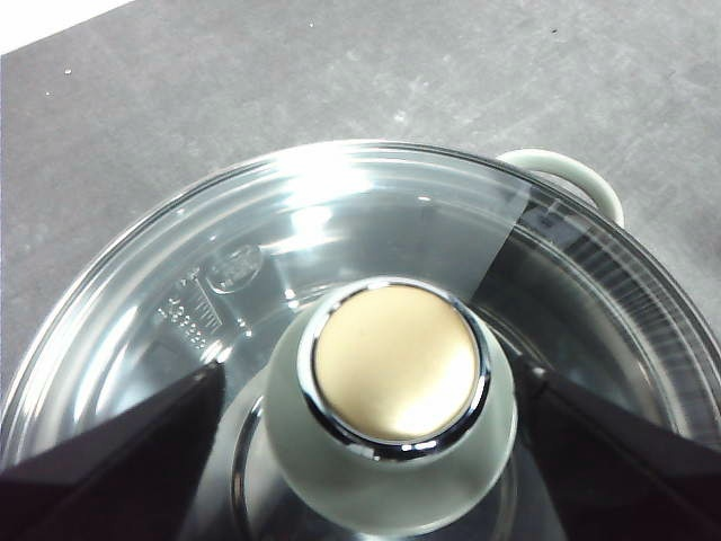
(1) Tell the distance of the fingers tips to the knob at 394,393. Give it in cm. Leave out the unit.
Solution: 1.3
